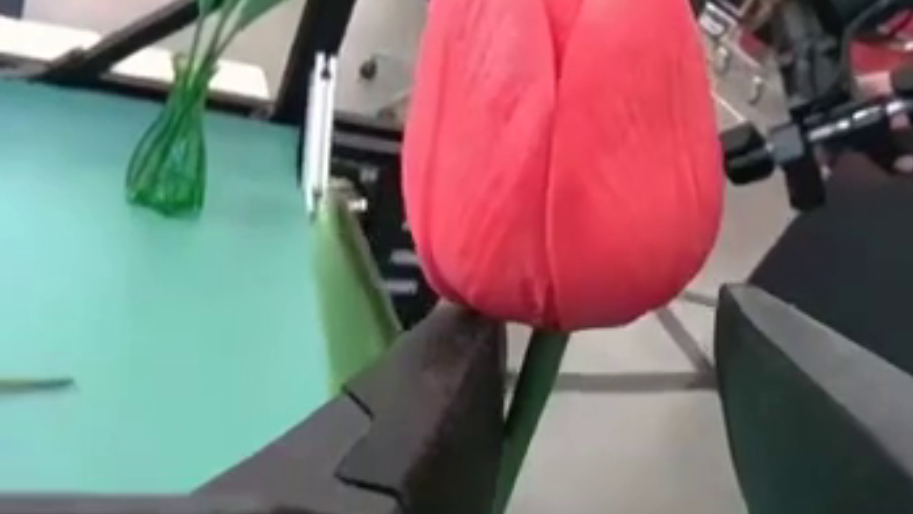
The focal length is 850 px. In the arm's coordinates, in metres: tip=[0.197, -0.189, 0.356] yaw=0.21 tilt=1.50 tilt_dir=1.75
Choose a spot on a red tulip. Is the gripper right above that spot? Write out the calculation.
Red tulip: at (562, 95)
Spot straight below the gripper: (621, 328)
Error right in the picture ≈ -0.019 m
Error up in the picture ≈ 0.000 m
Picture right, in the arm's axes = (cos(yaw), sin(yaw)) = (cos(0.21), sin(0.21)) = (0.978, 0.208)
Picture up, in the arm's axes = (-sin(yaw), cos(yaw)) = (-0.208, 0.978)
Move = error right * picture right + error up * picture up = -0.019 * (0.978, 0.208) + 0.000 * (-0.208, 0.978) = (-0.019, -0.004) m
Target = tip + move = (0.197, -0.189) + (-0.019, -0.004) = (0.178, -0.193) m
Length of the move = sqrt((-0.019)^2 + (-0.004)^2) = 0.019 m
Lined up (within 0.02 m)? 0.019 < 0.02, so yes
